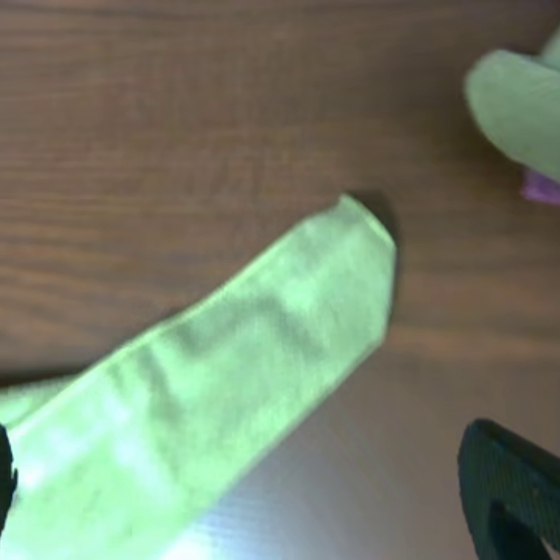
Judging by the camera view, is the purple cloth @ (545, 192) within 60 centimeters of the gripper's fingertips, straight-line? Answer yes or no.
=> Yes
The camera is staying still. Which way should the green cloth @ (136, 437) move so it's centred from side to side in the photo?
=> Right
Along the gripper's pointing axis, does a displacement of 6.3 centimeters bring the fingertips beyond the plane level with the green cloth @ (136, 437)? Answer yes or no.
=> No
